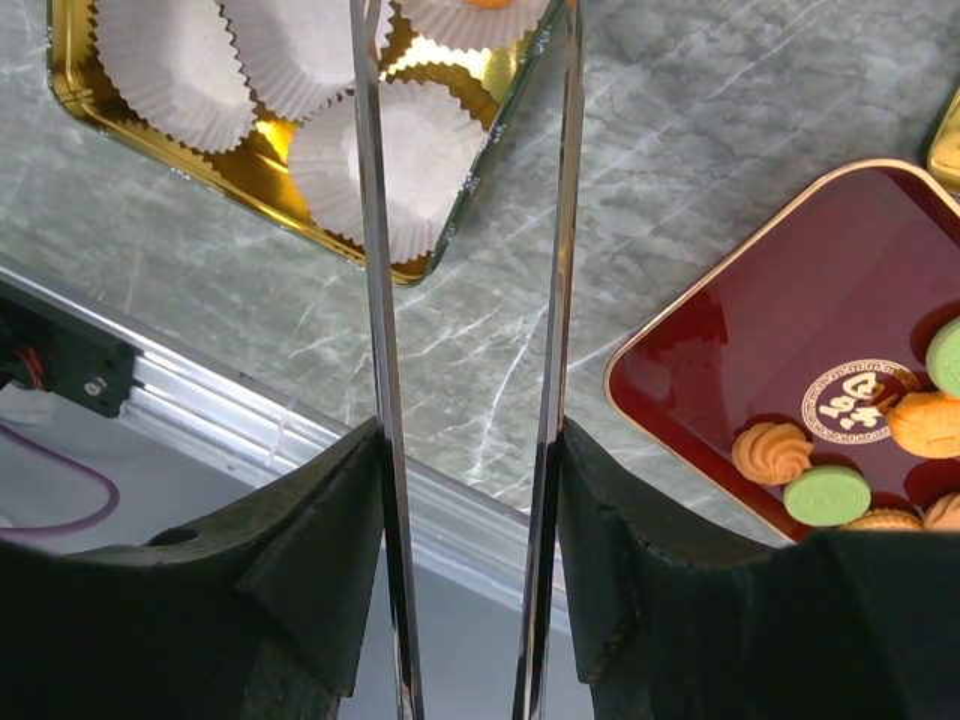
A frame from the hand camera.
Along the approach direction, how far must the gripper still advance to reach the tray near x=828, y=306? Answer in centimeters. Answer in JSON. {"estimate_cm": 11.6}
Sideways adjustment for the tray near x=828, y=306? Answer in centimeters. Answer in JSON. Use signs: + is right. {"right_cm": 16.4}
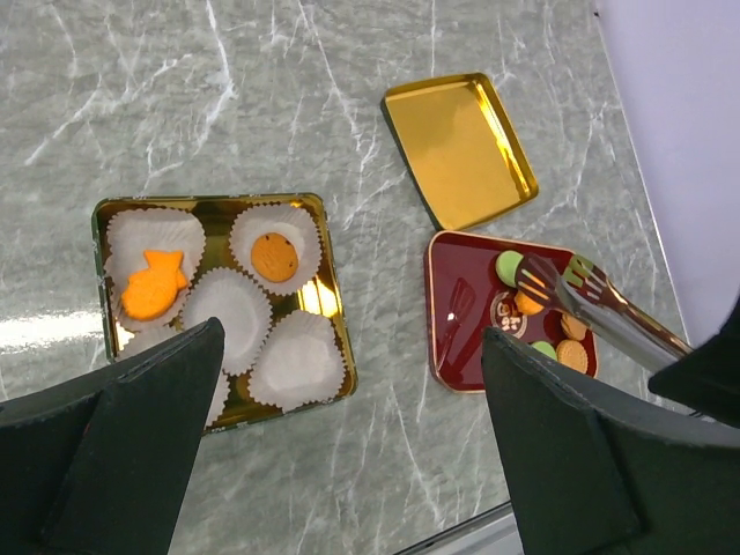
Along the approach direction, how far must the gripper still advance to reach the red tray near x=460, y=259? Answer in centimeters. Answer in JSON. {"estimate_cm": 25.5}
Sideways adjustment for the orange fish-shaped cookie near x=153, y=289? Answer in centimeters. Answer in JSON. Positive means right. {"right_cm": -15.4}
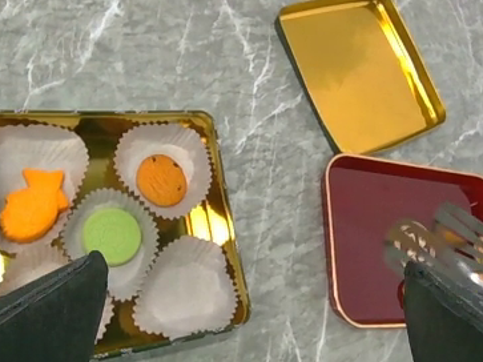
Along the approach direction, how far must the gripper still advance to reach the glossy red tray near x=369, y=192? Answer in centimeters. Answer in JSON. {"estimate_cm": 27.2}
Sideways adjustment for the glossy red tray near x=369, y=192? Answer in centimeters. Answer in JSON. Count right as positive. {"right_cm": 10.0}
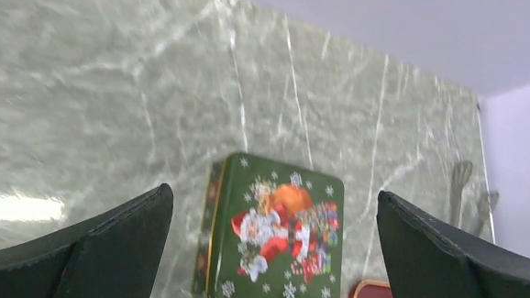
Along the approach direction, how far must the gripper still advance to reach the green tin near x=269, y=255? Answer in centimeters. Answer in JSON. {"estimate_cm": 8.8}
Sideways adjustment for the green tin near x=269, y=255? Answer in centimeters. Answer in JSON. Positive means right. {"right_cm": -1.6}
